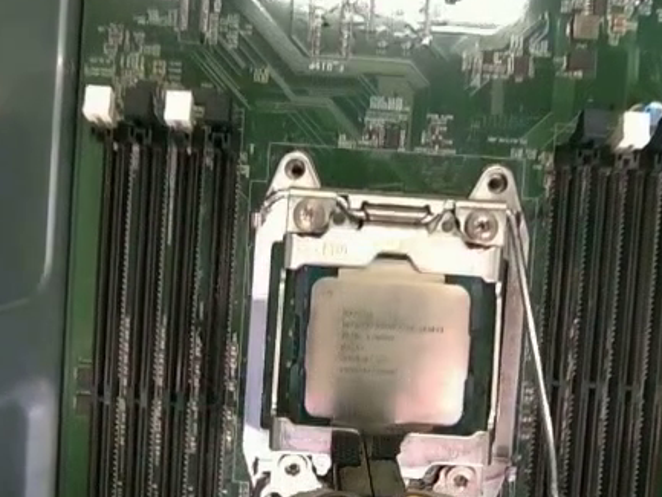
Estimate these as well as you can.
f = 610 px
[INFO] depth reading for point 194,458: 17.3 cm
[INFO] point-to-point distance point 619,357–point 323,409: 8.3 cm
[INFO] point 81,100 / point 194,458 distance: 10.5 cm
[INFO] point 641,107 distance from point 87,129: 15.3 cm
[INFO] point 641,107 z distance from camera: 16.5 cm
